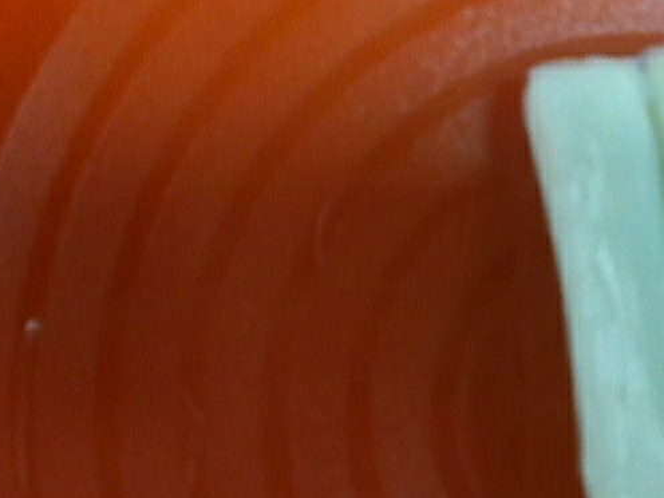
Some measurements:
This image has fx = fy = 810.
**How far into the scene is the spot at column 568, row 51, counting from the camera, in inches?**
2.6 inches

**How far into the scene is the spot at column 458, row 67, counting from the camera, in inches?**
2.6 inches

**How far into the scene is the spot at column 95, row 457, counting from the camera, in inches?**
2.7 inches

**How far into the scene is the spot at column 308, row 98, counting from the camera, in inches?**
2.6 inches

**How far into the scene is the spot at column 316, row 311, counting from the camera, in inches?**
2.6 inches

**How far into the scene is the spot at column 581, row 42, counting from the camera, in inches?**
2.6 inches

